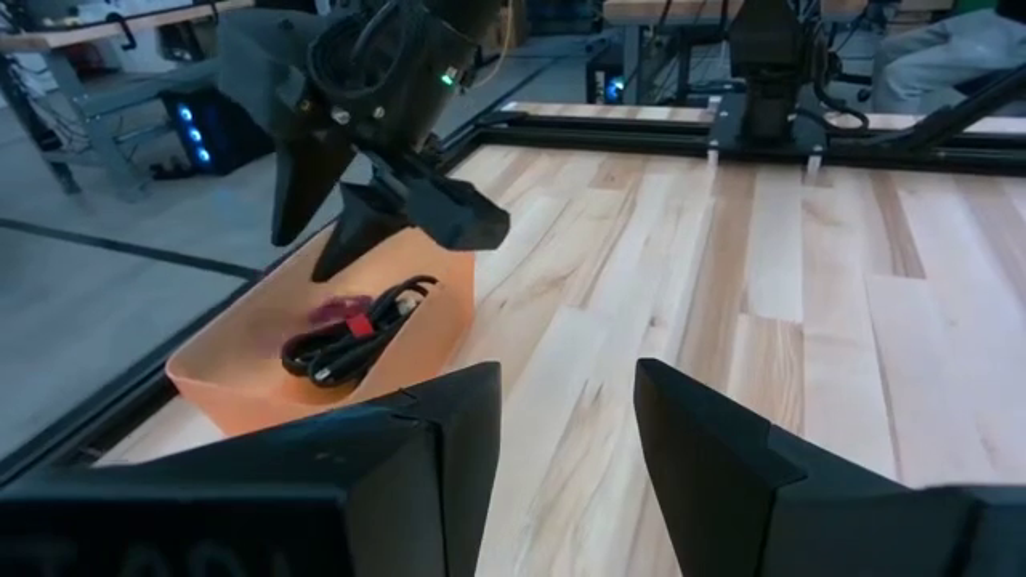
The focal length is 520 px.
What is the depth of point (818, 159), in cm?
56.3
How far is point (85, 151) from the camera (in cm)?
308.5
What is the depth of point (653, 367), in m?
0.099
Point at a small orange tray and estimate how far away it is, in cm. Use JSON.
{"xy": [226, 371], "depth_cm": 33.0}
